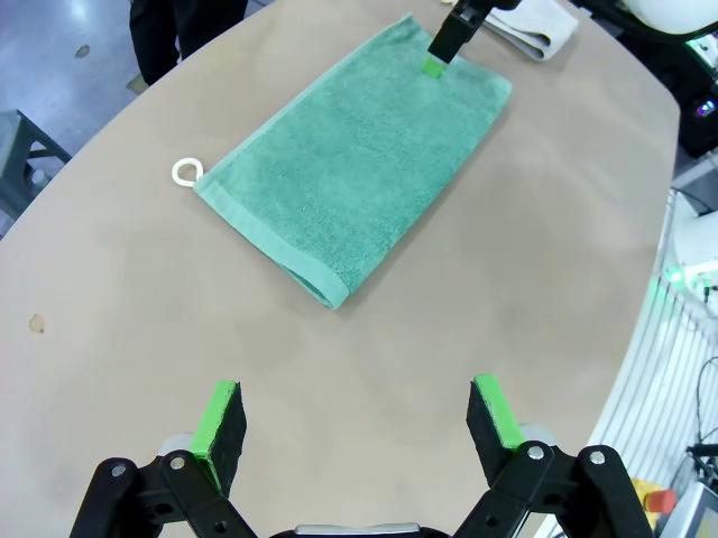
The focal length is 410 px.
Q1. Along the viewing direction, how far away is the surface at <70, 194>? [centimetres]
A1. 32

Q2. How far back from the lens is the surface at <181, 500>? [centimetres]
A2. 8

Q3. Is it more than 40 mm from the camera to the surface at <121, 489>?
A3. Yes.

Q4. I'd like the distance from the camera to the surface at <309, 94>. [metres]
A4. 0.39

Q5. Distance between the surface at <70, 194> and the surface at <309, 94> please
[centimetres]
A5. 26

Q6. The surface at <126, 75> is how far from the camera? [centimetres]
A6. 125

